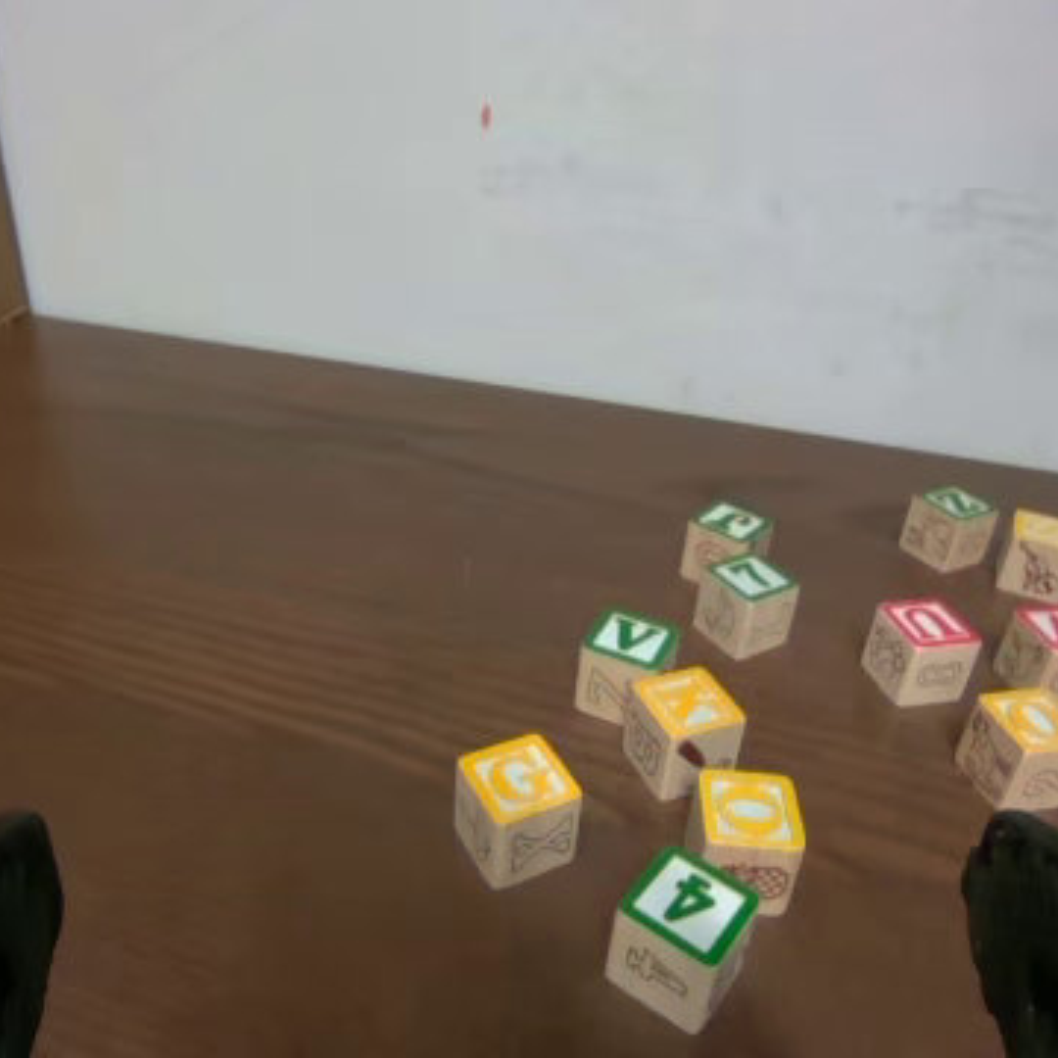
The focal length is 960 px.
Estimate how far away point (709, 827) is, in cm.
28.0
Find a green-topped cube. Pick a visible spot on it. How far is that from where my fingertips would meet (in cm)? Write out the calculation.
Where the fingertips would meet: at (496, 868), depth ≈ 9.5 cm
Green-topped cube: at (686, 912), depth ≈ 25.6 cm
Ahead = object depth - fingertip depth = 25.6 - 9.5 = 16.1 cm
Right of the fingertips ≈ 4.9 cm
Down from the fingertips ≈ 6.9 cm
Total distance = √(ahead² + right² + down²) = √(16.1² + 4.9² + 6.9²) = 18.2 cm
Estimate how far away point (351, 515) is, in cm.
48.5
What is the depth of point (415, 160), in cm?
59.0
